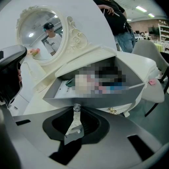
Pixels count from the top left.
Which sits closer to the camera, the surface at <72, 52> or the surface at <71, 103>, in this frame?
the surface at <71, 103>
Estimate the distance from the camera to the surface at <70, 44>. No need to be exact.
33 centimetres
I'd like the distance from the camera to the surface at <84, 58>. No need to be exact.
21 centimetres
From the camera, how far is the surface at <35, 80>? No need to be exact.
41 centimetres
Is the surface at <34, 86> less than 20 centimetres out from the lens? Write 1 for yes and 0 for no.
0
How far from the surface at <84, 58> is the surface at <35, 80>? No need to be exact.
59 centimetres
